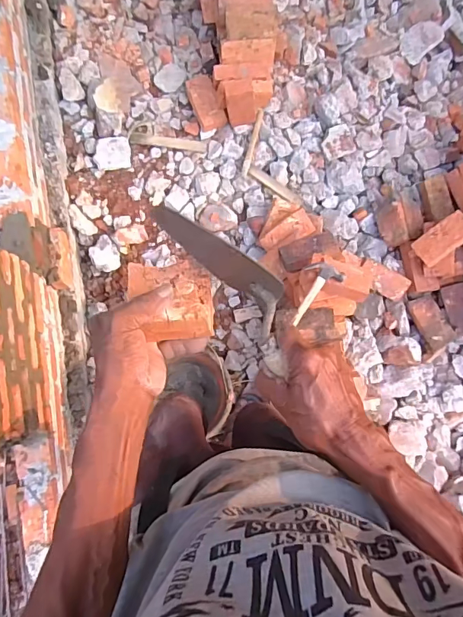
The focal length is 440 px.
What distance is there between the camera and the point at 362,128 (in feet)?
4.586

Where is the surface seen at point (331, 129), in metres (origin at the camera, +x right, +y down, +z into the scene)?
(0.314, -0.563, 1.373)

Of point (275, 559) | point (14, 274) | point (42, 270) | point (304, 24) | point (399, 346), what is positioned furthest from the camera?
point (304, 24)

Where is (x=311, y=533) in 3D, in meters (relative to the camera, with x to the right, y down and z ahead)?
(0.053, 0.148, 0.288)

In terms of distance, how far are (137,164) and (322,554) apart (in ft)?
4.267

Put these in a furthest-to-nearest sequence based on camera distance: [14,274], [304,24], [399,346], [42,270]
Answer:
[304,24] → [399,346] → [42,270] → [14,274]

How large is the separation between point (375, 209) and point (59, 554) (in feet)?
4.083

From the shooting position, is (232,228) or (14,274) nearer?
(14,274)

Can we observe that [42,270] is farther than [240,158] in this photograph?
No

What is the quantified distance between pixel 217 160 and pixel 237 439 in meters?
0.870

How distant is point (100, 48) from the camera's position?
135.9 centimetres

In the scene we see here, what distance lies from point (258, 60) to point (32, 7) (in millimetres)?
700

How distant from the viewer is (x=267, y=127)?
4.493ft

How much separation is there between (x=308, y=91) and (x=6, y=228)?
3.312ft

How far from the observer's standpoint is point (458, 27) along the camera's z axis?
1423 millimetres

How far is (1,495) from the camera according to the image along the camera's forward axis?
1.601 m

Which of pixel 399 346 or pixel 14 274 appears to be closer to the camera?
pixel 14 274

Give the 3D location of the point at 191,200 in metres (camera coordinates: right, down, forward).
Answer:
(-0.123, -0.331, 1.346)

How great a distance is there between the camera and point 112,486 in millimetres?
361

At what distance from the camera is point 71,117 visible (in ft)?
4.405

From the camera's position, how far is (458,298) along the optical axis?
126.6 centimetres

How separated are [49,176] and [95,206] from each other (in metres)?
0.152

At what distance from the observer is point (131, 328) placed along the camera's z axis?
38.6cm
